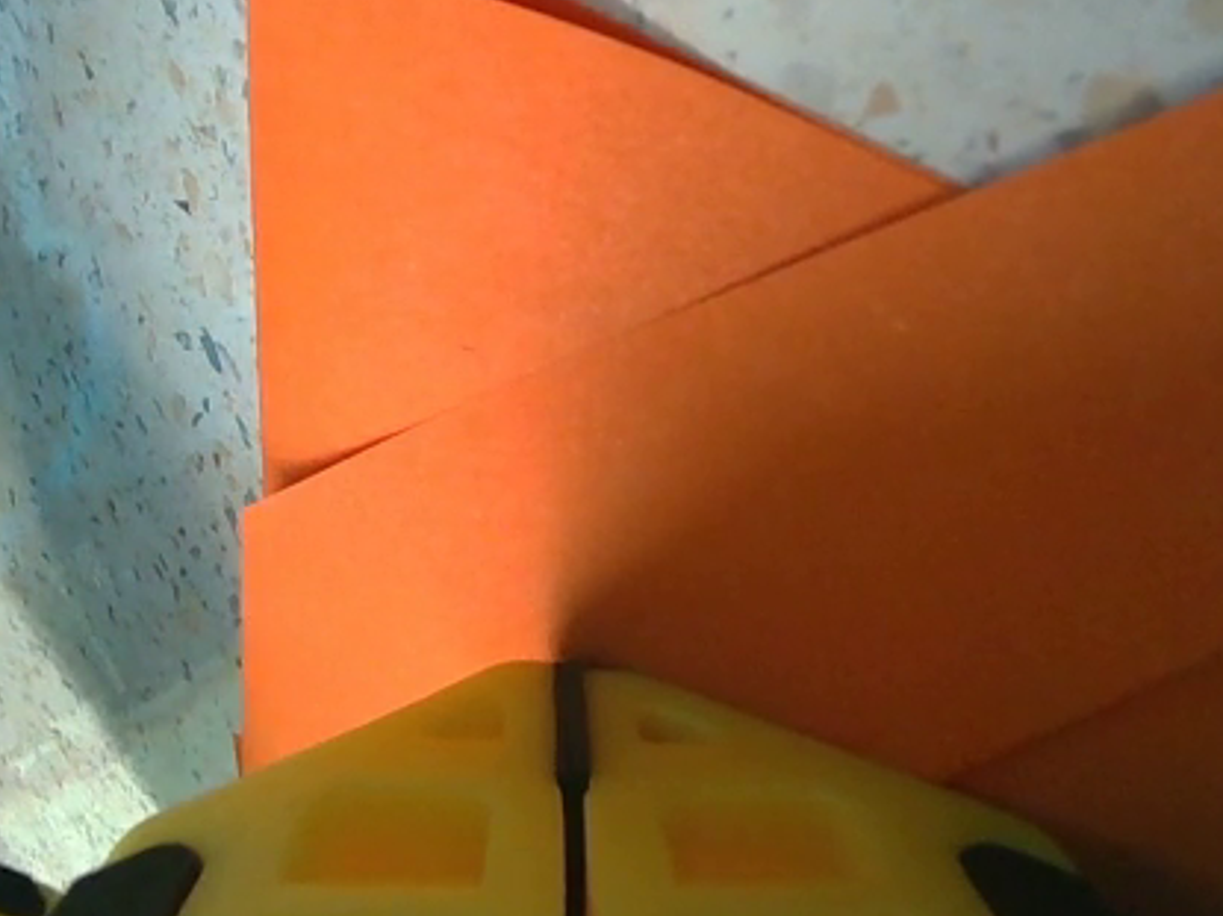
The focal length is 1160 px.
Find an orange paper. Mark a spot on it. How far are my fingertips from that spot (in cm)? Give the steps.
Where the fingertips would meet: at (578, 723), depth ≈ 9.3 cm
Orange paper: at (953, 481), depth ≈ 6.0 cm
Forward = object depth - fingertip depth = 6.0 - 9.3 = -3.3 cm
Right of the fingertips ≈ 1.9 cm
Down from the fingertips ≈ -2.5 cm
Total distance = √(forward² + right² + down²) = √((-3.3)² + 1.9² + (-2.5)²) = 4.6 cm
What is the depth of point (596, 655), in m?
0.084
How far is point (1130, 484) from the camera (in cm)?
5.4
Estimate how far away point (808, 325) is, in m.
0.063
